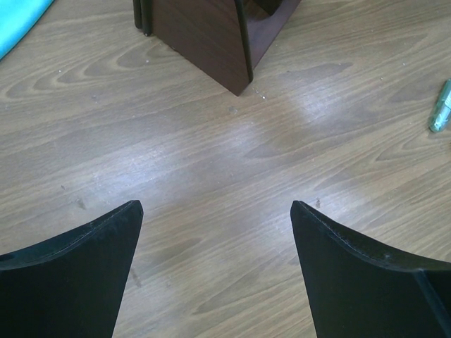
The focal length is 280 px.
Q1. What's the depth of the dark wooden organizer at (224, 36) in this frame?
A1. Approximately 23.5 centimetres

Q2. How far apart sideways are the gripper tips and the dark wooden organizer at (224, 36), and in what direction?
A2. 0.4 centimetres to the right

